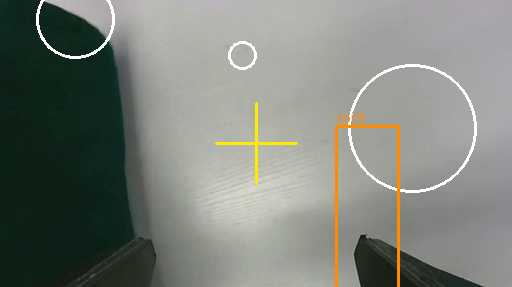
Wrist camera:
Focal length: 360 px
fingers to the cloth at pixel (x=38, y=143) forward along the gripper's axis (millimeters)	111
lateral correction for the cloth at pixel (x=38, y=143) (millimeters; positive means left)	+152
